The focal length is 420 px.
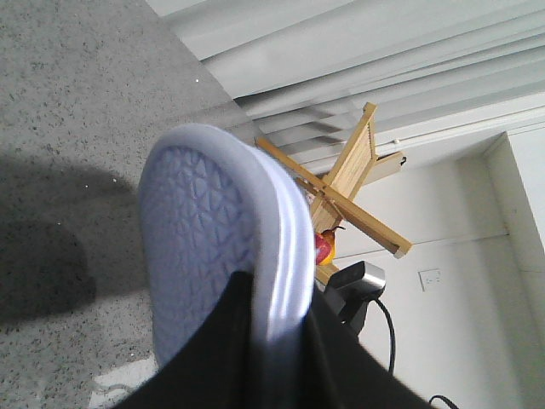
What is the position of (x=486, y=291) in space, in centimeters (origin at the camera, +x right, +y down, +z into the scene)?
(87.7, 42.8, 174.0)

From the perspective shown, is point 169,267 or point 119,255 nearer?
point 169,267

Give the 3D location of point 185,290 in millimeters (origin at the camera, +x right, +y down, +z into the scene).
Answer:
(-32, 37, 152)

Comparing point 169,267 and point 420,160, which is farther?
point 420,160

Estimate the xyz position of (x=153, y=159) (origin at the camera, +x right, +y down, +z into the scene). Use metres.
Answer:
(-0.046, -0.011, 0.162)

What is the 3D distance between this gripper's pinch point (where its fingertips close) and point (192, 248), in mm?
43

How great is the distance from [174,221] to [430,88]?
0.980m

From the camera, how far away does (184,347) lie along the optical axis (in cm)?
7.7

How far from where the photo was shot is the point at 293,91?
2.984ft

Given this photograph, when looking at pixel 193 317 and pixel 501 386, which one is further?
pixel 501 386

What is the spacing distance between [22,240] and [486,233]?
1.841 metres

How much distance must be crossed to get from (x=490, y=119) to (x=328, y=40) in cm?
85.6

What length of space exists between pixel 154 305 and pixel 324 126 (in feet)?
3.242

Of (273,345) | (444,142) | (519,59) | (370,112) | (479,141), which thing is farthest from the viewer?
(479,141)

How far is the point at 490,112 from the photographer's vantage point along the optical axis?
1257mm

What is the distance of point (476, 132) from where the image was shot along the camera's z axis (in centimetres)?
137.2

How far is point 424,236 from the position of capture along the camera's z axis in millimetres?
1830

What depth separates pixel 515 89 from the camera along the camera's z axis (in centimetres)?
112.4

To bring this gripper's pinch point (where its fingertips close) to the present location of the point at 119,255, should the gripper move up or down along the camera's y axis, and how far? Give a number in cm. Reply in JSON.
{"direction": "down", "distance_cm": 2.4}

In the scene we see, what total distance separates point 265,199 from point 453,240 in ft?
6.145

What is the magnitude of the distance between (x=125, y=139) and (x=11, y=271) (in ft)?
0.600

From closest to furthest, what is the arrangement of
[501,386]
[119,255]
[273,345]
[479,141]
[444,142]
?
1. [273,345]
2. [119,255]
3. [444,142]
4. [479,141]
5. [501,386]

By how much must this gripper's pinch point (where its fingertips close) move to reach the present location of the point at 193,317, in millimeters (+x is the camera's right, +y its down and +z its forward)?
(-28, 13, 33)

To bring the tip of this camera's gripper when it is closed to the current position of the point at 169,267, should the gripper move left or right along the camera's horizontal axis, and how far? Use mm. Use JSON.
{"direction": "left", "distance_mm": 39}

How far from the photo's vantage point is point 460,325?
1.748 meters

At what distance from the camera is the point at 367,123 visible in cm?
89.4

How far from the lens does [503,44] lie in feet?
2.852
